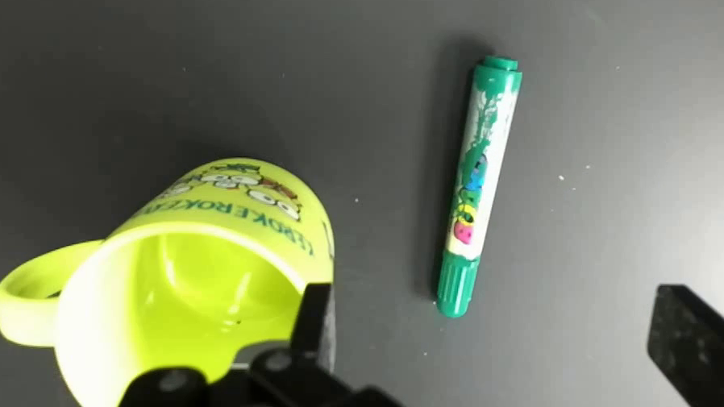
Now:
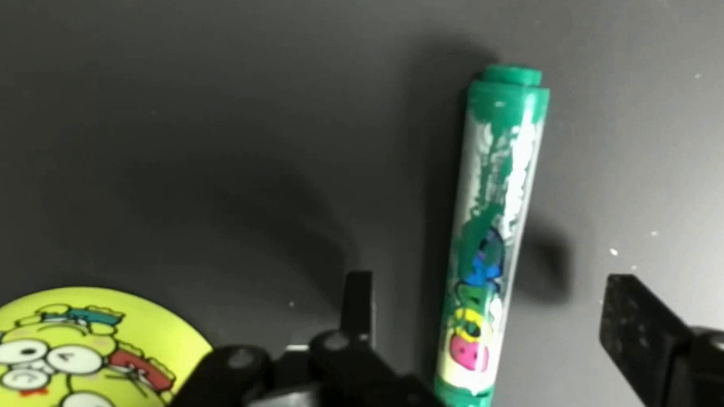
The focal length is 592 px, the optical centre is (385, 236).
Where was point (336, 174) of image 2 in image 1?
[389, 118]
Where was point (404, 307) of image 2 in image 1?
[426, 205]
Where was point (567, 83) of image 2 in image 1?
[533, 69]
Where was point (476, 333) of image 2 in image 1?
[470, 220]
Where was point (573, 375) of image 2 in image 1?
[531, 257]
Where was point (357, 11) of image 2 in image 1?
[409, 18]
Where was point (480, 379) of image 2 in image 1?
[472, 250]
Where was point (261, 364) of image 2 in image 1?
on the gripper
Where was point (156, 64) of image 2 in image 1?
[286, 44]
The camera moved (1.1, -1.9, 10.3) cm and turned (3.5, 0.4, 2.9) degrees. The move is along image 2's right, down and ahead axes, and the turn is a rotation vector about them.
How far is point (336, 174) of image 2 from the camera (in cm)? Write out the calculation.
In image 1: (389, 118)
Lens distortion: small
Corrected for the turn = (389, 118) rotated by (-3.5, -0.4, -2.9) degrees = (380, 155)
Parallax in x = 380 - 336 = 44 px
Pixels from centre = 380 - 385 = -5 px
Depth = (focal length * move right - pixels from centre * move ahead) / parallax = (592 * 1.1 - (-5) * 10.3) / 44 = (651.2 - (-51.5)) / 44 = 702.7 / 44 = 16.0 cm
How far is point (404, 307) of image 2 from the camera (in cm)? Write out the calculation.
In image 1: (426, 205)
Lens distortion: small
Corrected for the turn = (426, 205) rotated by (-3.5, -0.4, -2.9) degrees = (421, 239)
Parallax in y = 239 - 307 = -68 px
Pixels from centre = 239 - 236 = 3 px
Depth = (focal length * move down - pixels from centre * move ahead) / parallax = (592 * (-1.9) - 3 * 10.3) / (-68) = (-1124.8 - 30.9) / (-68) = -1155.7 / (-68) = 17.0 cm
